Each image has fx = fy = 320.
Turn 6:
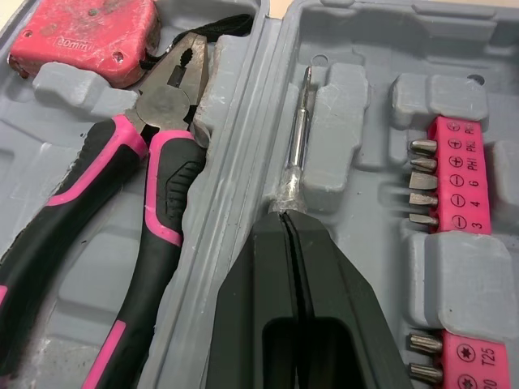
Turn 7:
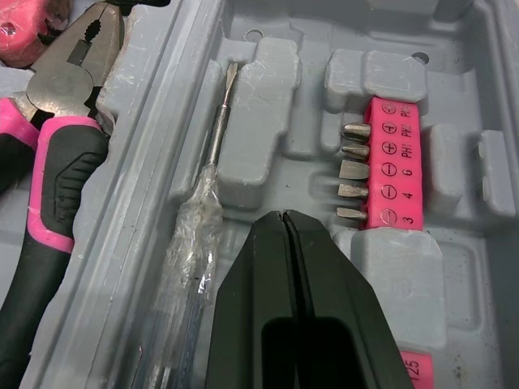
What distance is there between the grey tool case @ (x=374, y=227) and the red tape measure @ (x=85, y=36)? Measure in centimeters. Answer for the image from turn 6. Approximately 15.1 centimetres
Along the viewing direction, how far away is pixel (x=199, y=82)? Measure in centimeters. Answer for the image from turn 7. Approximately 11.2 centimetres
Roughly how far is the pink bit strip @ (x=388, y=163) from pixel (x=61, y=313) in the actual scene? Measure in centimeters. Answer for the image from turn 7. Approximately 10.3 centimetres
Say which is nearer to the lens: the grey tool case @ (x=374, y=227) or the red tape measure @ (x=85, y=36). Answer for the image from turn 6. The grey tool case
